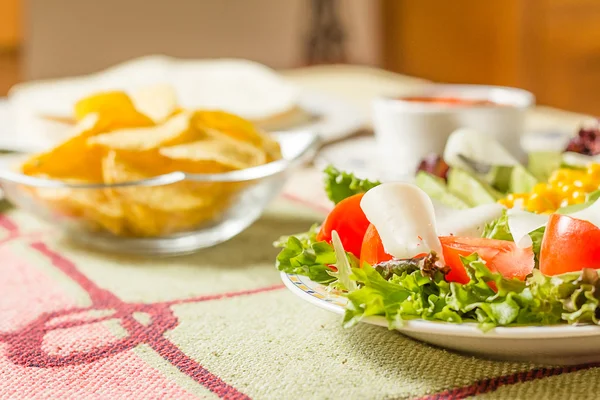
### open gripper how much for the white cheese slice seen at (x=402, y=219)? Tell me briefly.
Maybe 0.027 meters.

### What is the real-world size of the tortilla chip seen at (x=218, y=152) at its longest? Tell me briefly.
around 0.058 meters

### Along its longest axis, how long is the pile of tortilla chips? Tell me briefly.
0.141 meters or so.

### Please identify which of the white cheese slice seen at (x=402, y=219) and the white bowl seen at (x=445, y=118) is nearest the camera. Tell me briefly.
It's the white cheese slice.

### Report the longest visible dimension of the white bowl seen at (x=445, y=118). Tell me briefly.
I make the white bowl seen at (x=445, y=118) about 0.103 meters.

